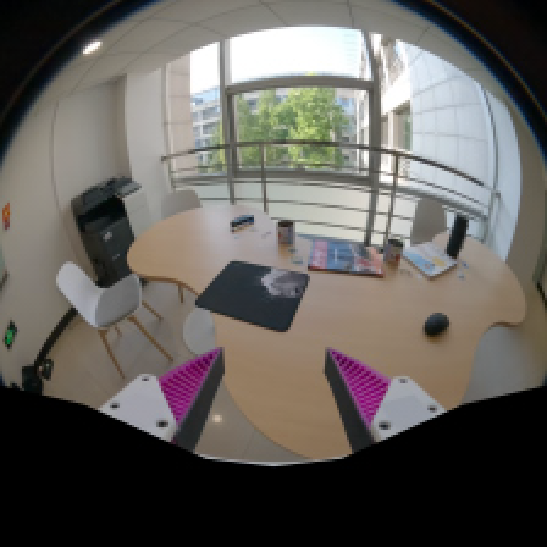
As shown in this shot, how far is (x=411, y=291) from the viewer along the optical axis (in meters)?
0.60

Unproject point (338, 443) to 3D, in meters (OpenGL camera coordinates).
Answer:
(0.120, -0.319, -0.286)

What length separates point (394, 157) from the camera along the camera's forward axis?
1482 mm

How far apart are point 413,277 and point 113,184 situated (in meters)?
2.36

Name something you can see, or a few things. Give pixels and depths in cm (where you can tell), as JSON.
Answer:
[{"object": "black mouse mat", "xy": [250, 296], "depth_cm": 63.4}, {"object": "black stand", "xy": [460, 233]}, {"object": "printer", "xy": [106, 225], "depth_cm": 144.6}, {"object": "light wooden table", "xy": [269, 355], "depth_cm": 47.0}, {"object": "dark mouse", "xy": [435, 323], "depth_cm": 44.7}, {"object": "jar", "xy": [391, 250], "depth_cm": 69.6}]

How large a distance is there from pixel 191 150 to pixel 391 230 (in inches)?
94.96

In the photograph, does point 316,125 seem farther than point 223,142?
No

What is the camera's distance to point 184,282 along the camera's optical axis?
2.336ft

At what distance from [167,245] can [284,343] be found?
2.560 feet

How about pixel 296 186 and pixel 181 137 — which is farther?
pixel 181 137

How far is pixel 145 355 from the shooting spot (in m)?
1.27

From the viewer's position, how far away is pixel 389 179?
1.68 meters

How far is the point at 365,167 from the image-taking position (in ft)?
5.66

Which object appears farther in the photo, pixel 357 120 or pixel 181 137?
pixel 181 137

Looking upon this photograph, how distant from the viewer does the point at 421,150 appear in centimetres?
161.9

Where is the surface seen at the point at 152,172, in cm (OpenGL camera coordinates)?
(-148.5, 123.3, -209.1)

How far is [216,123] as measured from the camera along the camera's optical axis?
2.00 meters

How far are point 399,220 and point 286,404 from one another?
2.07 metres
